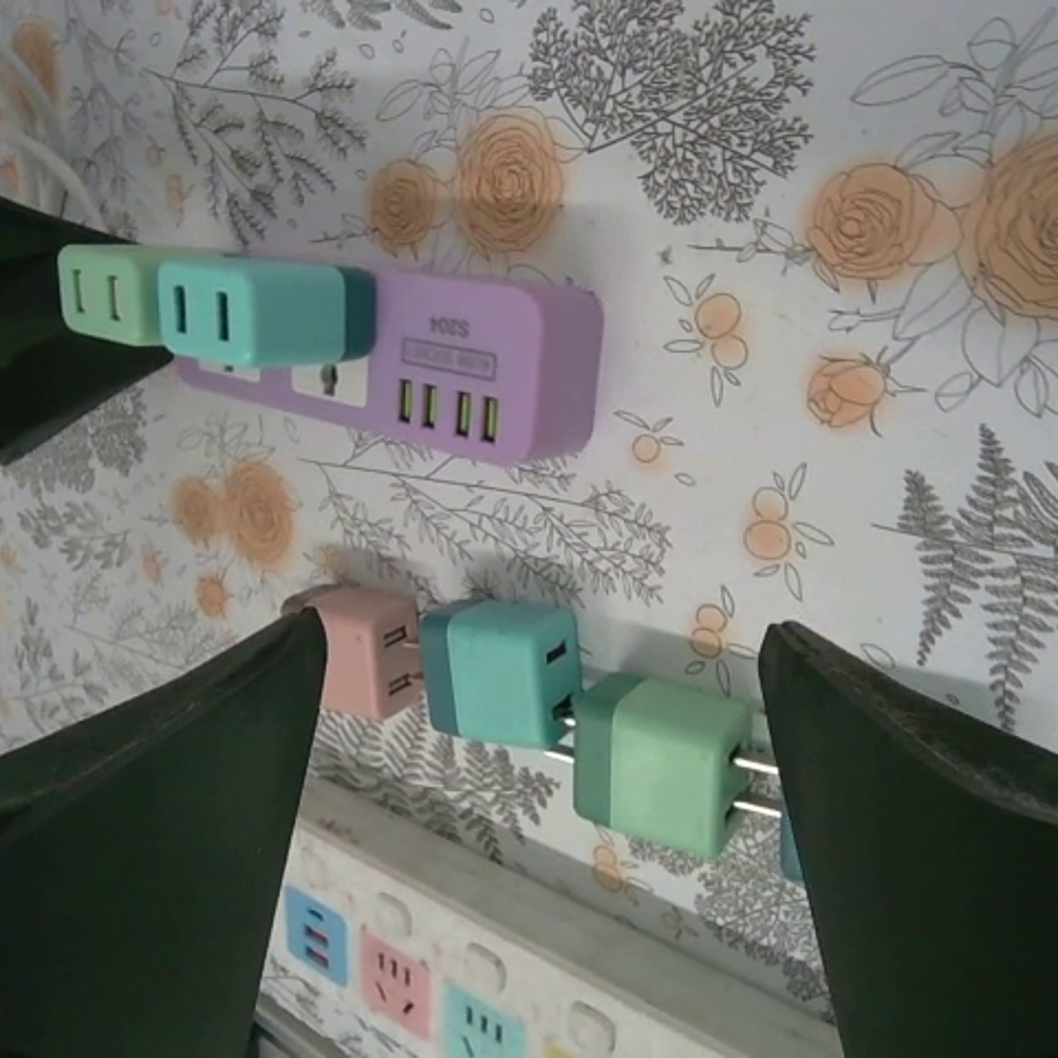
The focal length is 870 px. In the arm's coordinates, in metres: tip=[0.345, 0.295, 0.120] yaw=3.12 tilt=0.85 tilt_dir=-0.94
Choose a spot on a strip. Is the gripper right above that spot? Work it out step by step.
Strip: at (481, 366)
Going straight down, the gripper lands at: (771, 524)
Error right in the image ≈ -0.071 m
Error up in the image ≈ 0.041 m
Image right, in the arm's axes = (cos(yaw), sin(yaw)) = (cos(3.12), sin(3.12)) = (-1.000, 0.022)
Image up, in the arm's axes = (-sin(yaw), cos(yaw)) = (-0.022, -1.000)
Move = error right · image right + error up · image up = -0.071 · (-1.000, 0.022) + 0.041 · (-0.022, -1.000) = (0.070, -0.043) m
Target = tip + move = (0.345, 0.295) + (0.070, -0.043) = (0.415, 0.252) m
Length of the move = √(0.070² + (-0.043)²) = 0.082 m
Lined up (within 0.02 m)? 0.082 ≥ 0.02, so no
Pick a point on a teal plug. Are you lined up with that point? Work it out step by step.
Teal plug: at (261, 314)
Going straight down, the gripper lands at: (771, 524)
Error right in the image ≈ -0.108 m
Error up in the image ≈ 0.056 m
Image right, in the arm's axes = (cos(yaw), sin(yaw)) = (cos(3.12), sin(3.12)) = (-1.000, 0.022)
Image up, in the arm's axes = (-sin(yaw), cos(yaw)) = (-0.022, -1.000)
Move = error right · image right + error up · image up = -0.108 · (-1.000, 0.022) + 0.056 · (-0.022, -1.000) = (0.107, -0.058) m
Target = tip + move = (0.345, 0.295) + (0.107, -0.058) = (0.452, 0.237) m
Length of the move = √(0.107² + (-0.058)²) = 0.122 m
Lined up (within 0.02 m)? 0.122 ≥ 0.02, so no
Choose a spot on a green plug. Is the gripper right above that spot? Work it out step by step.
Green plug: at (111, 294)
Going straight down, the gripper lands at: (771, 524)
Error right in the image ≈ -0.157 m
Error up in the image ≈ 0.061 m
Image right, in the arm's axes = (cos(yaw), sin(yaw)) = (cos(3.12), sin(3.12)) = (-1.000, 0.022)
Image up, in the arm's axes = (-sin(yaw), cos(yaw)) = (-0.022, -1.000)
Move = error right · image right + error up · image up = -0.157 · (-1.000, 0.022) + 0.061 · (-0.022, -1.000) = (0.156, -0.064) m
Target = tip + move = (0.345, 0.295) + (0.156, -0.064) = (0.501, 0.231) m
Length of the move = √(0.156² + (-0.064)²) = 0.169 m
Lined up (within 0.02 m)? 0.169 ≥ 0.02, so no
